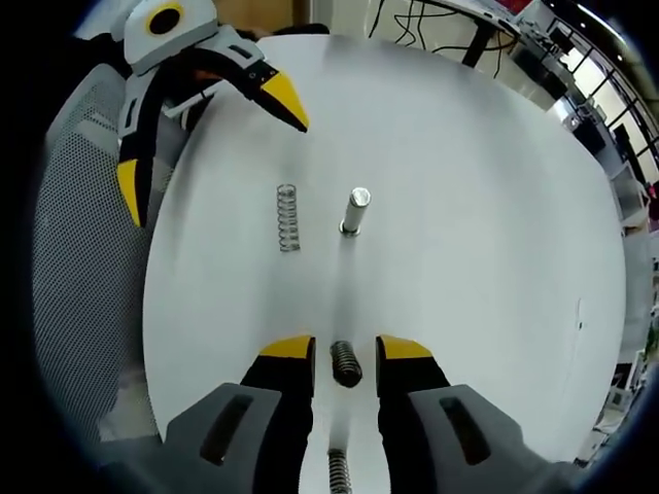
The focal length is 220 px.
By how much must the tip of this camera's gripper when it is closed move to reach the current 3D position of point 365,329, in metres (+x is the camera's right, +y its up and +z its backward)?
(0.016, -0.002, -0.027)

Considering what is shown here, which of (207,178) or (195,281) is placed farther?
(207,178)

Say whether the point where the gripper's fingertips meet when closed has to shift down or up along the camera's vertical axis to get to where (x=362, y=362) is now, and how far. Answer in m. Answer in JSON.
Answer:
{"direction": "down", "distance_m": 0.027}

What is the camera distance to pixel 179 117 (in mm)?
194

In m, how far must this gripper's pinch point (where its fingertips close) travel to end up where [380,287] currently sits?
0.054

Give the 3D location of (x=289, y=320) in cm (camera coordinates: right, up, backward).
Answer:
(-3.5, -5.6, -15.1)

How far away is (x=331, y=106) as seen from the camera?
0.673ft

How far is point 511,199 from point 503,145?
90 mm

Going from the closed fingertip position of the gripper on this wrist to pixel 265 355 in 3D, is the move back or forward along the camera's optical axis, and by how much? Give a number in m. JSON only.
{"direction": "back", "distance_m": 0.039}

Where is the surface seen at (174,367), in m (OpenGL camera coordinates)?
(-0.148, -0.112, -0.132)

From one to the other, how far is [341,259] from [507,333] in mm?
183

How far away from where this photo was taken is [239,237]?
6.50 inches

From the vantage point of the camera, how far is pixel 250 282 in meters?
0.157

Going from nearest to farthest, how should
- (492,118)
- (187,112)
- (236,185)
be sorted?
(236,185)
(187,112)
(492,118)

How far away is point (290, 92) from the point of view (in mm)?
122

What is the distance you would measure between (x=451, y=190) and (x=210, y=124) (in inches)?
10.79

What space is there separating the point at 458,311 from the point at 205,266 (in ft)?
0.709

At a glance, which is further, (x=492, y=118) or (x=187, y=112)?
(x=492, y=118)

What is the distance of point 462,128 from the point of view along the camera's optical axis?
0.698 feet

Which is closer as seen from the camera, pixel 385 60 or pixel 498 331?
pixel 498 331

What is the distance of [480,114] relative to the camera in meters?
0.226

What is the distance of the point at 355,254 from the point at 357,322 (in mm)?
51

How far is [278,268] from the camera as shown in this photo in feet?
0.527

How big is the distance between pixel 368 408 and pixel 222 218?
0.197 metres

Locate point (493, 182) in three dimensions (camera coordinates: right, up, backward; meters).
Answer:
(0.177, 0.070, -0.195)

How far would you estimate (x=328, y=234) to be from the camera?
0.555ft

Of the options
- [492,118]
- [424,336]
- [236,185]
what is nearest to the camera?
[424,336]
